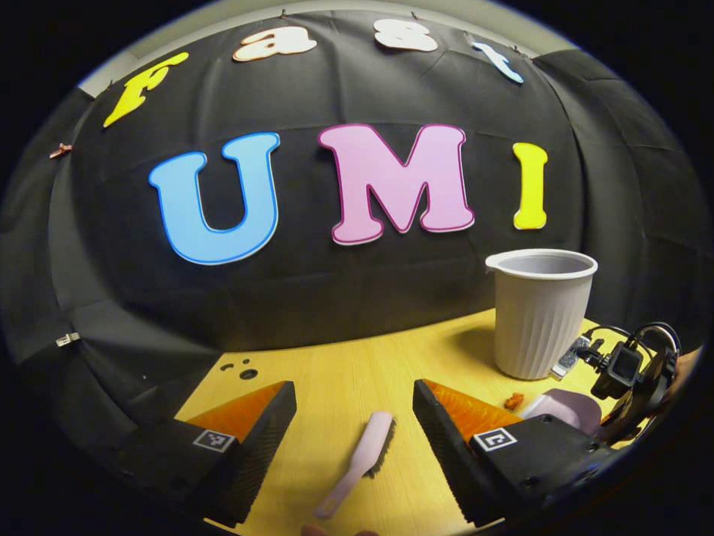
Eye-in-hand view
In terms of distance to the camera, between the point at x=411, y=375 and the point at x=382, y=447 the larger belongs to the point at x=411, y=375.
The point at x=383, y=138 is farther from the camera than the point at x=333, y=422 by 0.08 m.
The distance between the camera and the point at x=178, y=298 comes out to 0.47 m.
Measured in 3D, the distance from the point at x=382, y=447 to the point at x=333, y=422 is 0.13 m.
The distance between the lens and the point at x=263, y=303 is 0.52 m.
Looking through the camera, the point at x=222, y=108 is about 0.36 m away.
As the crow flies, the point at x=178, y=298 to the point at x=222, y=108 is 0.53 m.
